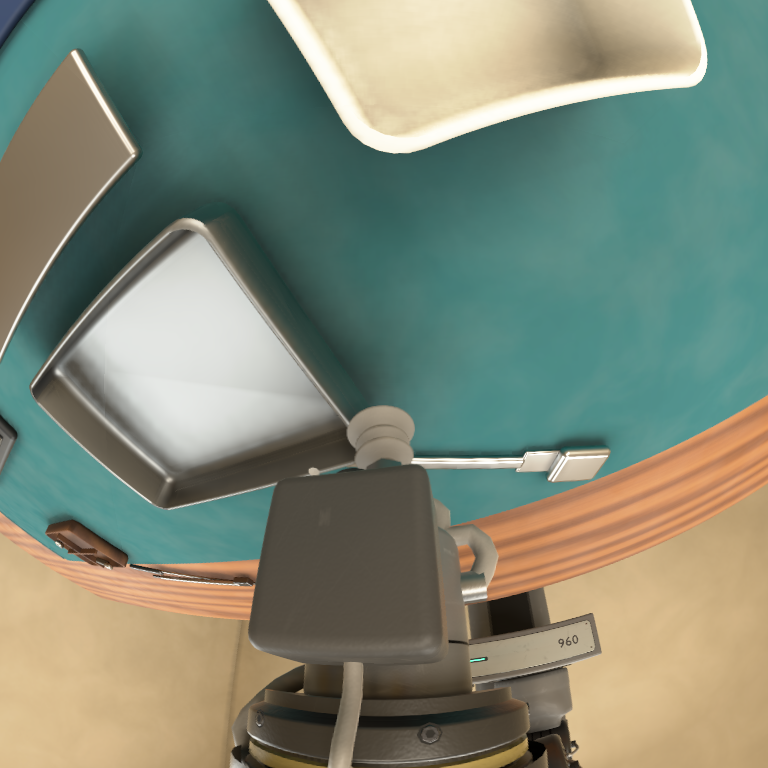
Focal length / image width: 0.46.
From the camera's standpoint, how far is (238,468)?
0.562 feet

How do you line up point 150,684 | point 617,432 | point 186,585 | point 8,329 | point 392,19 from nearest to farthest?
point 392,19
point 8,329
point 617,432
point 186,585
point 150,684

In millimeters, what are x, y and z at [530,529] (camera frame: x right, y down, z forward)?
(119, 118, 256)

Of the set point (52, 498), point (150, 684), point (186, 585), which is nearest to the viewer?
point (52, 498)

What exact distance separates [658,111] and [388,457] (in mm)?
156

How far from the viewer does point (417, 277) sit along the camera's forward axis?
11.7 centimetres

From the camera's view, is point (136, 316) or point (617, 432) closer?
point (136, 316)

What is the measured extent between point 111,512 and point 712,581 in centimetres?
231.6

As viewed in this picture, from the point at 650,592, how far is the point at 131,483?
214.0cm

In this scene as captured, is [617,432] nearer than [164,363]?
No

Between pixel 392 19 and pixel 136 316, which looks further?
pixel 136 316

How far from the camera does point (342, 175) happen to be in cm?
9.4

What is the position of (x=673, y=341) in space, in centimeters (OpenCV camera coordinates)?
(13.9, -2.0, 13.1)

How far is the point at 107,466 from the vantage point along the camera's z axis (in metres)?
0.153

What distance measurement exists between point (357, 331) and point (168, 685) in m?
2.649

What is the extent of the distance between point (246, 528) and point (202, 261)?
20.4 centimetres

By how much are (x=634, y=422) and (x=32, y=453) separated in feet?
1.482

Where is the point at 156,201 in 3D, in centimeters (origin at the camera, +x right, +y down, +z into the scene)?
(-7.9, -6.3, 9.4)

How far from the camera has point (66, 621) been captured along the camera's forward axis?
40.89 inches

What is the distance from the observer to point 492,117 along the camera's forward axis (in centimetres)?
4.5

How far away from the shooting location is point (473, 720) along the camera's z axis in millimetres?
39

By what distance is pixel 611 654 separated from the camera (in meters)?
1.142

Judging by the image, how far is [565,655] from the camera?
0.401 m
